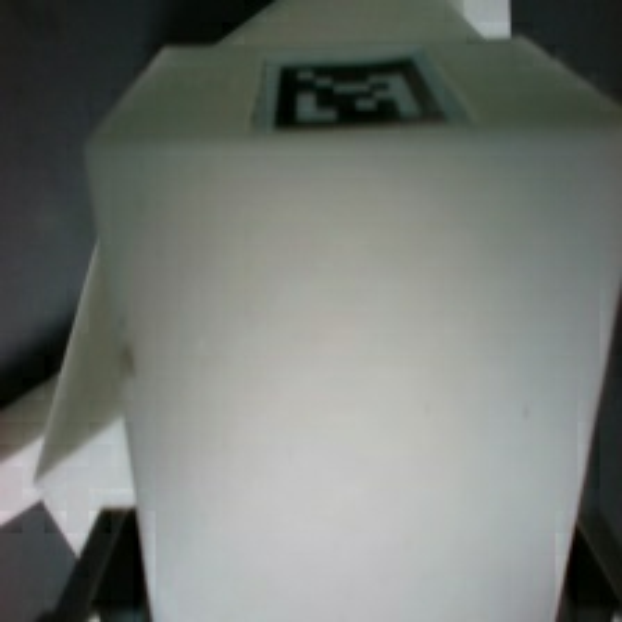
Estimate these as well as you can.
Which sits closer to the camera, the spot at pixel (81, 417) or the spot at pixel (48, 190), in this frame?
spot at pixel (81, 417)

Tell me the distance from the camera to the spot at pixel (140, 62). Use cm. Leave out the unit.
20.0

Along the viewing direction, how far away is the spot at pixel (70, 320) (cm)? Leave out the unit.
23.3

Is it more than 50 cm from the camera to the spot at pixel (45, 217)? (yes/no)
no

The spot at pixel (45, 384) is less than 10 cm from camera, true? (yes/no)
no

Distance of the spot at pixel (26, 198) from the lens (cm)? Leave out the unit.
21.0

